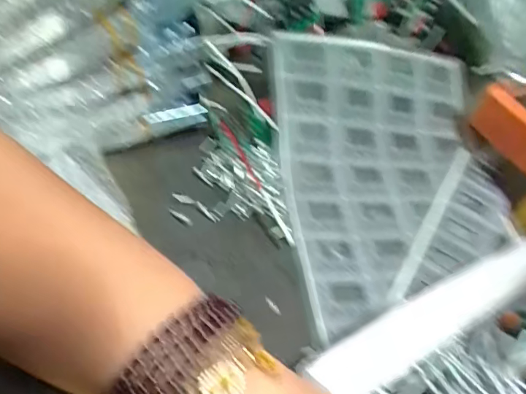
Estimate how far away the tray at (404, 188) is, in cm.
35.5
